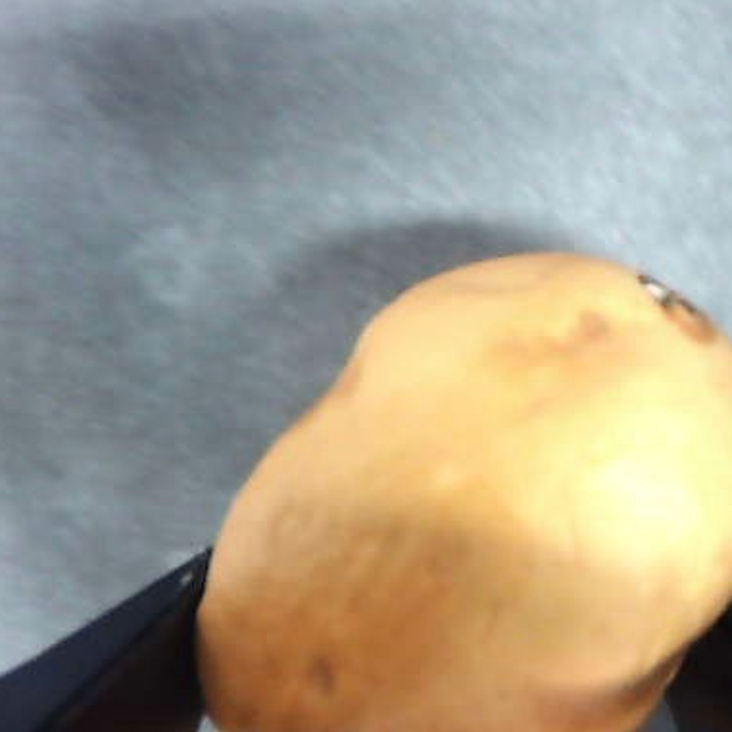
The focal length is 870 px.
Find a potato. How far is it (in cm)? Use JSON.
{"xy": [473, 561], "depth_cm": 8.1}
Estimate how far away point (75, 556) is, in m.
0.187
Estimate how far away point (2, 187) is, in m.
0.180
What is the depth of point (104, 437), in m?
0.180
